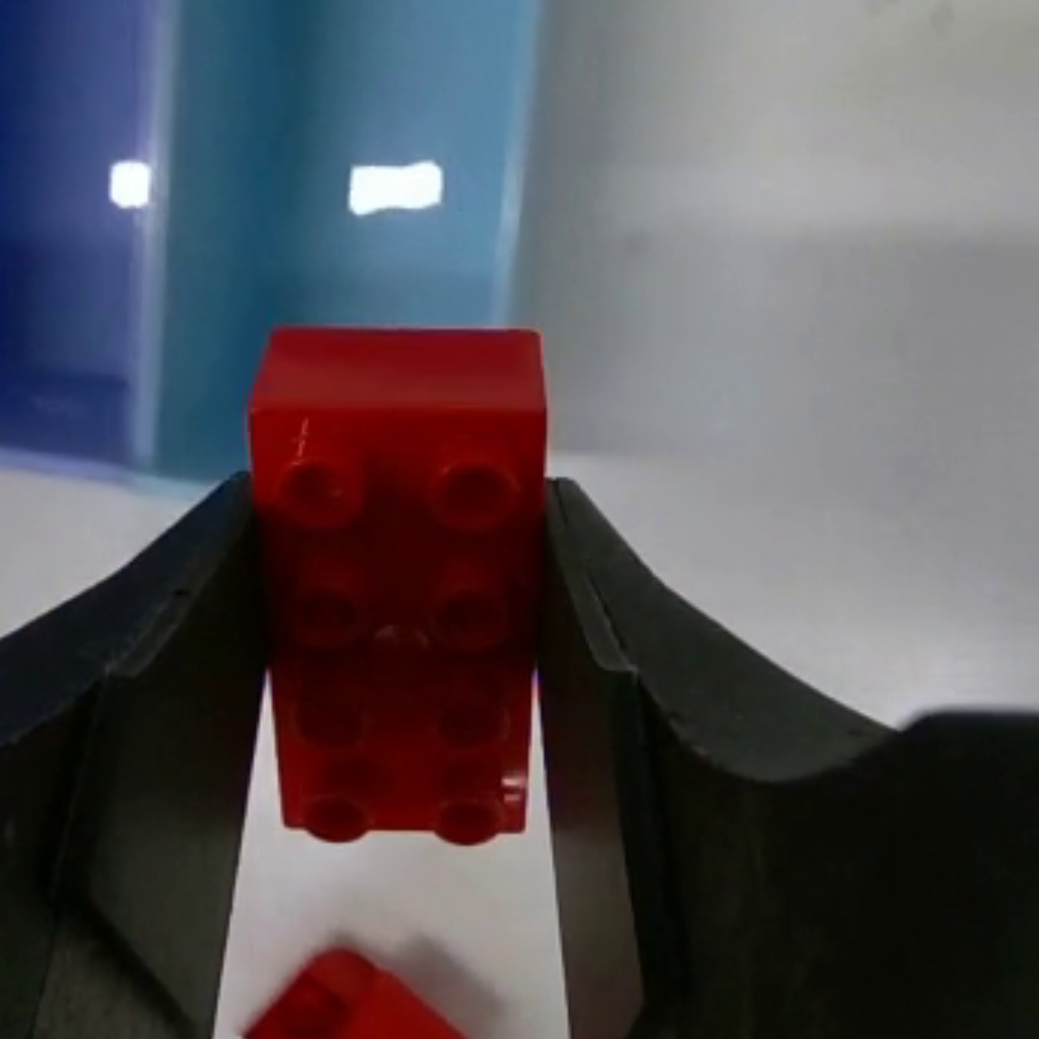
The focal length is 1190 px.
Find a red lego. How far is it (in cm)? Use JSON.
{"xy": [394, 436], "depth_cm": 12.4}
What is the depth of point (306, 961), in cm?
33.7
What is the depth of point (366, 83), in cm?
29.5
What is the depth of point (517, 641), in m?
0.134
